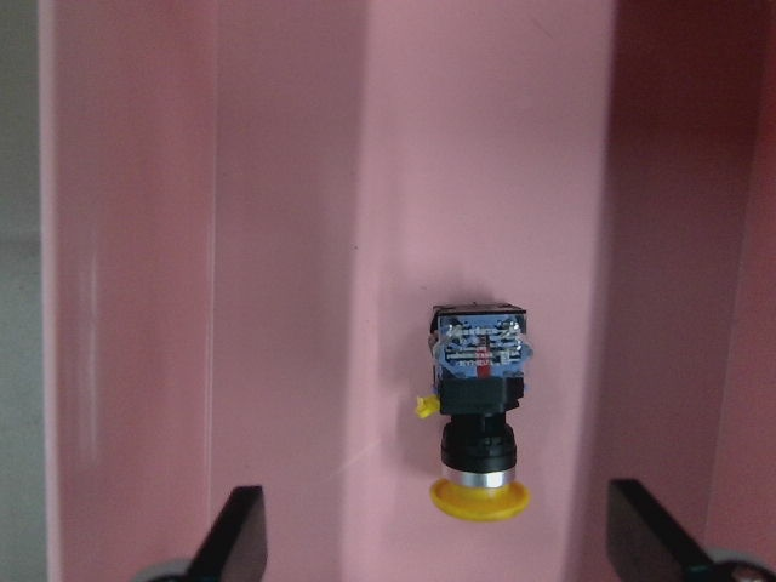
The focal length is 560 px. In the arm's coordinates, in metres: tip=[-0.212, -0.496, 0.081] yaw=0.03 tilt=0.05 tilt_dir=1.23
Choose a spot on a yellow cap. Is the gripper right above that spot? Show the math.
Yellow cap: at (475, 503)
Spot straight below the gripper: (417, 418)
Error right in the picture ≈ 0.019 m
Error up in the picture ≈ -0.024 m
Picture right, in the arm's axes = (cos(yaw), sin(yaw)) = (cos(0.03), sin(0.03)) = (1.000, 0.030)
Picture up, in the arm's axes = (-sin(yaw), cos(yaw)) = (-0.030, 1.000)
Move = error right × picture right + error up × picture up = 0.019 × (1.000, 0.030) + (-0.024) × (-0.030, 1.000) = (0.020, -0.023) m
Goal = tip + move = (-0.212, -0.496) + (0.020, -0.023) = (-0.192, -0.519) m
Length of the move = √(0.020² + (-0.023)²) = 0.030 m
Lined up (within 0.02 m)? 0.030 ≥ 0.02, so no
